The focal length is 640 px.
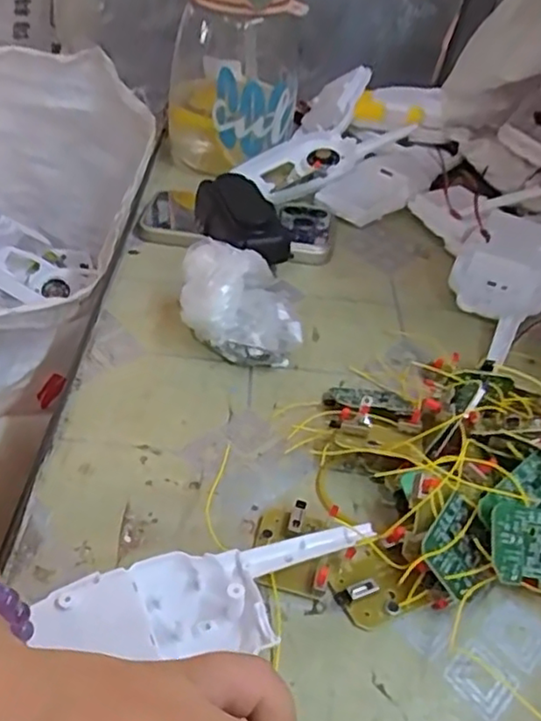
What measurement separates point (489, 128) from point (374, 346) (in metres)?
0.243

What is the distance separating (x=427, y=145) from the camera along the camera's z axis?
0.638m

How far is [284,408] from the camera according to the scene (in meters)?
0.364

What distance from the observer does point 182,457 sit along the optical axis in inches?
12.85

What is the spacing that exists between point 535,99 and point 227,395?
36.8cm

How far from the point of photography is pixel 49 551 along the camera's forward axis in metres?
0.270

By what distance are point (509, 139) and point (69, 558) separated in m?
0.475

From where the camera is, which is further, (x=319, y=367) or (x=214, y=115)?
(x=214, y=115)

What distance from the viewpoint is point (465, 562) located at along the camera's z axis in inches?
11.06

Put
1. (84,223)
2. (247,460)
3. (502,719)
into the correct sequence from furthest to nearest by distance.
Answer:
(84,223) → (247,460) → (502,719)

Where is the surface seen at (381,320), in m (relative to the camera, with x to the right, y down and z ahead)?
(0.072, -0.024, 0.450)

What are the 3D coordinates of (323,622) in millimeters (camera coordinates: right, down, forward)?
(22, 112, 265)

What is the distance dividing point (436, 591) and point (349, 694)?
0.063 metres

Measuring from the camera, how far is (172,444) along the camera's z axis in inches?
13.06

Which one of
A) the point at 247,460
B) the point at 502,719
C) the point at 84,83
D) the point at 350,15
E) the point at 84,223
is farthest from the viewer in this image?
the point at 350,15

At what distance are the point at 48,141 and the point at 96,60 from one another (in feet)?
0.314

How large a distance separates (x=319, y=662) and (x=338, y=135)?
0.490 metres

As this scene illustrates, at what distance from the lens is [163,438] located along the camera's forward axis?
13.13 inches

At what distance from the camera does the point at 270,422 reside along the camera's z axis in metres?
0.355

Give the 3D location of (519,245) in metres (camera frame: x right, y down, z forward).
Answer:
(0.173, -0.077, 0.494)

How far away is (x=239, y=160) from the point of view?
596 mm

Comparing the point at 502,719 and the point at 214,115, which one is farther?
the point at 214,115

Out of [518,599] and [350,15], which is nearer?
[518,599]
